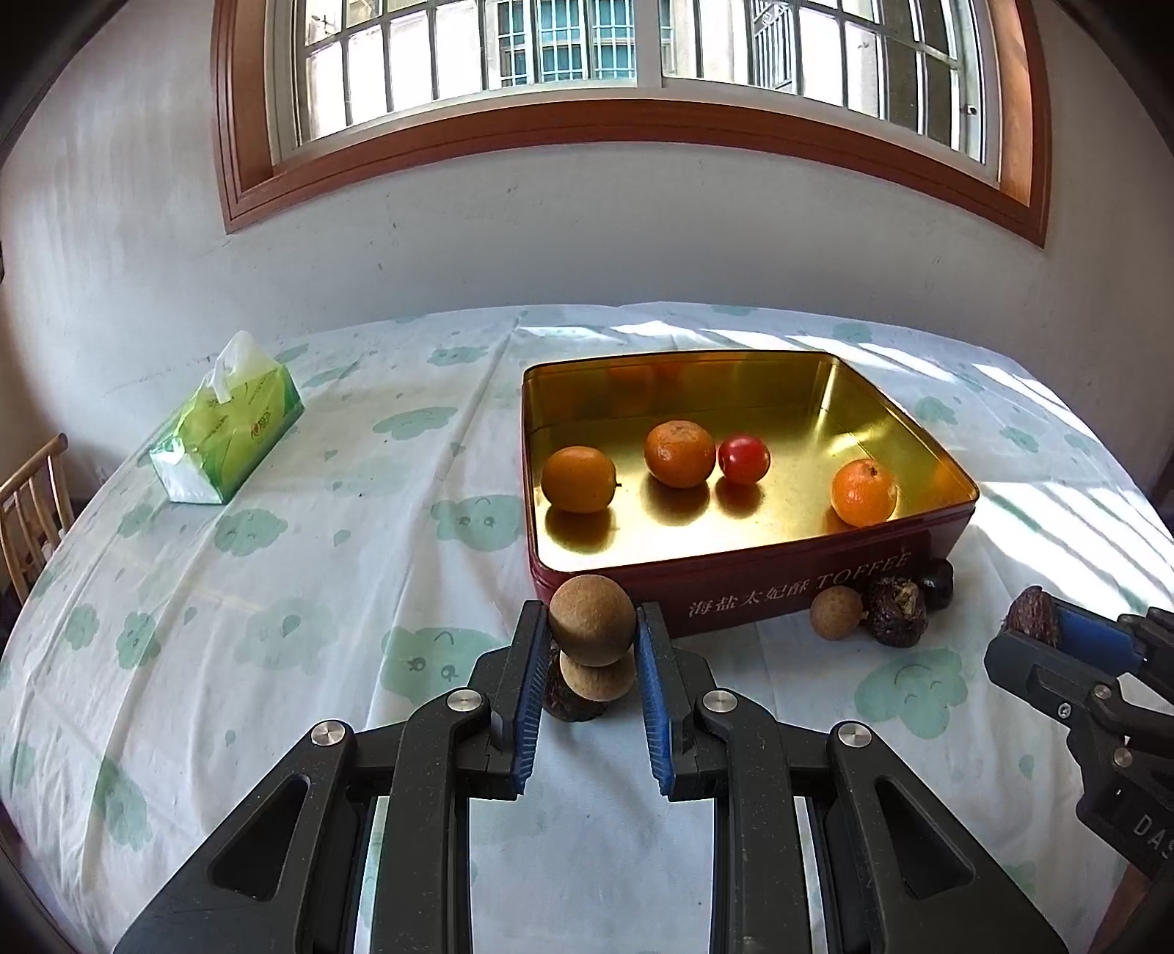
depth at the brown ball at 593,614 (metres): 0.110
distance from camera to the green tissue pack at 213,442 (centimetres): 25.4
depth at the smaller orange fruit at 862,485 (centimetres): 21.4
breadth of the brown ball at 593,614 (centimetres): 2.2
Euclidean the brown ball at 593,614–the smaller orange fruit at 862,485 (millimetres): 184
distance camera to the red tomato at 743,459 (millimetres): 246
